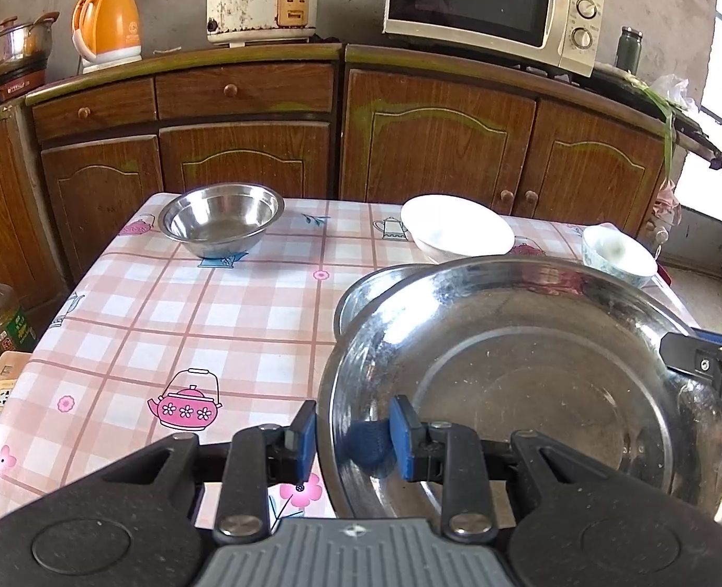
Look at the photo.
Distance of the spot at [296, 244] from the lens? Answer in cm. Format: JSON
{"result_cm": 52.0}
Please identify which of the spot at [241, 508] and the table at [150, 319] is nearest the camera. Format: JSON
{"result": "spot at [241, 508]"}
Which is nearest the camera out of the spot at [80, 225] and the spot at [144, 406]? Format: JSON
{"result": "spot at [144, 406]"}
